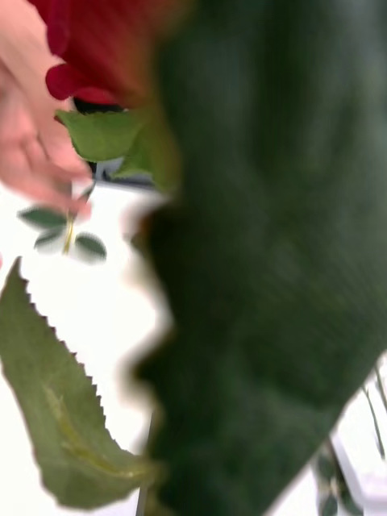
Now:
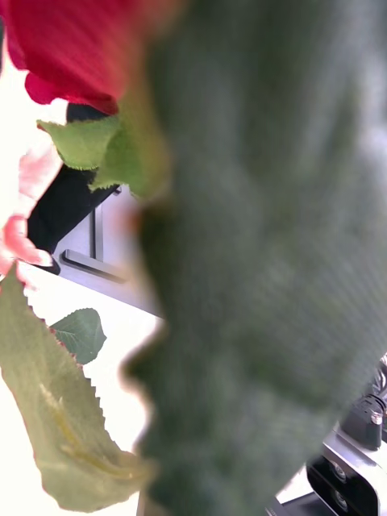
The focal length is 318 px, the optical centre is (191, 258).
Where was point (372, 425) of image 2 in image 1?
out of view
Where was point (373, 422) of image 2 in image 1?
out of view
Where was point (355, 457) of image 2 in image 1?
out of view
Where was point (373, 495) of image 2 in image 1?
out of view
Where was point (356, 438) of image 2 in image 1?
out of view
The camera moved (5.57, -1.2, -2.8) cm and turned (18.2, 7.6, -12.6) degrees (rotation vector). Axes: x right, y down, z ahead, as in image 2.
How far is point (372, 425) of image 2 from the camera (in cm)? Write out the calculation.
In image 1: out of view, so can't triangulate
Depth: about 13.6 cm
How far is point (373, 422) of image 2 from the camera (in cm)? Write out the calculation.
In image 1: out of view, so can't triangulate
Depth: about 13.5 cm
